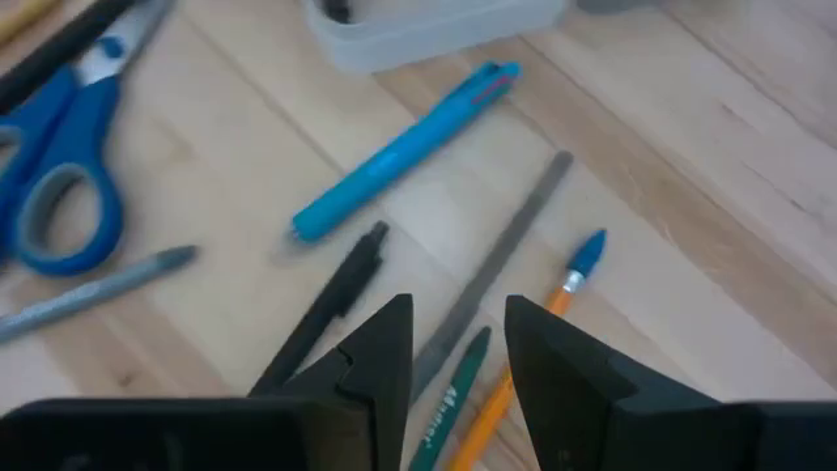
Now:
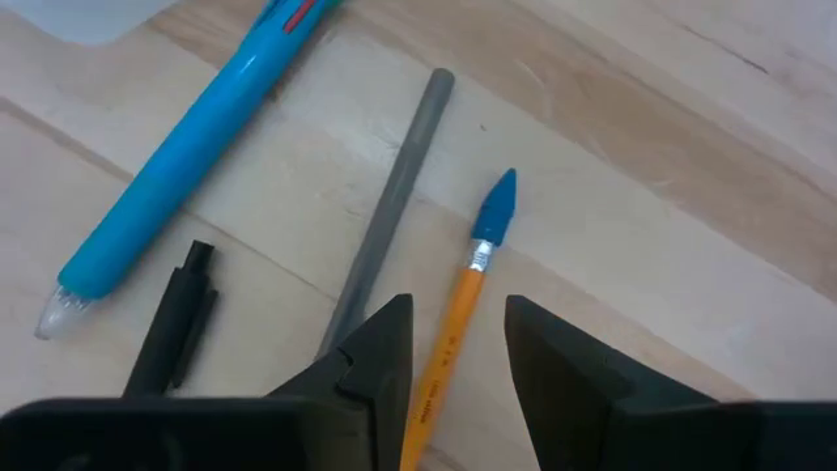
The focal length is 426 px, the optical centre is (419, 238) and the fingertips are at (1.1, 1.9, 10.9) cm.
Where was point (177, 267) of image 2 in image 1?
[365, 234]
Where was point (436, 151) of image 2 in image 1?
[551, 204]
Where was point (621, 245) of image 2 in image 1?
[675, 305]
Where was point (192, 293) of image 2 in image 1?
[368, 255]
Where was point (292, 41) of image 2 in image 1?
[469, 110]
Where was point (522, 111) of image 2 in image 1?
[616, 194]
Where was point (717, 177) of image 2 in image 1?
[755, 276]
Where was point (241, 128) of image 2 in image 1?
[421, 159]
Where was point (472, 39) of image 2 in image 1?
[589, 138]
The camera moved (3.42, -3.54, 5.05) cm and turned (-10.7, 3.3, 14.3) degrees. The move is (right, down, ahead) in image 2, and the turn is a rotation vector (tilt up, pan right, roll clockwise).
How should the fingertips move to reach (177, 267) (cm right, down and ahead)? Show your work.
Match in image 1: (365, 234)
Lens distortion: small
Without the rotation = (365, 234) rotated by (10.7, -3.3, -14.3) degrees = (330, 171)
Shift in x = 330 - 177 = 153 px
Pixels from centre = 330 - 419 = -89 px
Depth = (focal length * move right - pixels from centre * move ahead) / shift = (426 * 3.42 - (-89) * 5.05) / 153 = (1456.92 - (-449.45)) / 153 = 1906.37 / 153 = 12.5 cm
Right of the camera = (x - centre x) * depth / focal length = (177 - 419) * 12.5 / 426 = -7.1 cm
Down from the camera = (y - centre y) * depth / focal length = (267 - 238) * 12.5 / 426 = 0.9 cm
Offset = (right, down, depth) - fingertips = (-7.1, 0.9, 12.5) - (1.1, 1.9, 10.9) = (-8.2, -1.0, 1.6) cm
Between the fingers? no
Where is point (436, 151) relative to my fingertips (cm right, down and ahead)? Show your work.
Match in image 1: (551, 204)
Lens distortion: small
Without the rotation = (551, 204) rotated by (10.7, -3.3, -14.3) degrees = (507, 94)
Shift in x = 507 - 436 = 71 px
Pixels from centre = 507 - 419 = 88 px
Depth = (focal length * move right - pixels from centre * move ahead) / shift = (426 * 3.42 - 88 * 5.05) / 71 = (1456.92 - 444.4) / 71 = 1012.52 / 71 = 14.3 cm
Right of the camera = (x - centre x) * depth / focal length = (436 - 419) * 14.3 / 426 = 0.6 cm
Down from the camera = (y - centre y) * depth / focal length = (151 - 238) * 14.3 / 426 = -2.9 cm
Offset = (right, down, depth) - fingertips = (0.6, -2.9, 14.3) - (1.1, 1.9, 10.9) = (-0.5, -4.8, 3.4) cm
Between the fingers? no
